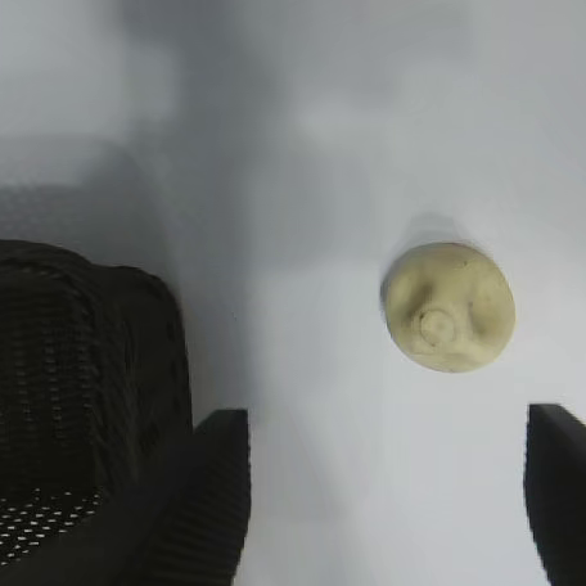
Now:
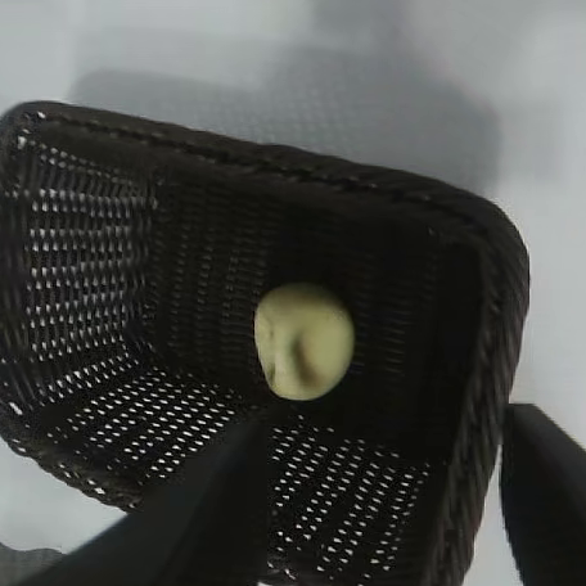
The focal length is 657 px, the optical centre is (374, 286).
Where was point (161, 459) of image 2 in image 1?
out of view
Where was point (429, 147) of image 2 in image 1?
[87, 202]
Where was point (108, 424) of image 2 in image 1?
out of view
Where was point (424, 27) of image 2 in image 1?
[53, 95]
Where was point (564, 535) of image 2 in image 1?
on the gripper
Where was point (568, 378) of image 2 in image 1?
[256, 381]
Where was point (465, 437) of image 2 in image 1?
[105, 465]
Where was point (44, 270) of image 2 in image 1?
out of view
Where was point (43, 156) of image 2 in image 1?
out of view
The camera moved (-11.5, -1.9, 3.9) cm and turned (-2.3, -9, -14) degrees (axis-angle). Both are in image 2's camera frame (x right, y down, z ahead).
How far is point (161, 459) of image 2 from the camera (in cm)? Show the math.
In image 1: out of view, so can't triangulate
Estimated depth ≈ 36.2 cm
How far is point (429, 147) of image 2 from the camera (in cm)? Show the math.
In image 1: (87, 202)
Lens distortion: small
Corrected for the turn = (87, 202) rotated by (2.3, 9, 14) degrees = (230, 128)
Disparity in x = 230 − 429 = -199 px
Pixels from centre = 230 − 374 = -144 px
Depth = (focal length × move right − pixels from centre × move ahead) / disparity = (657 × (-11.5) − (-144) × 3.9) / (-199) = (-7555.5 − (-561.6)) / (-199) = -6993.9 / (-199) = 35.1 cm
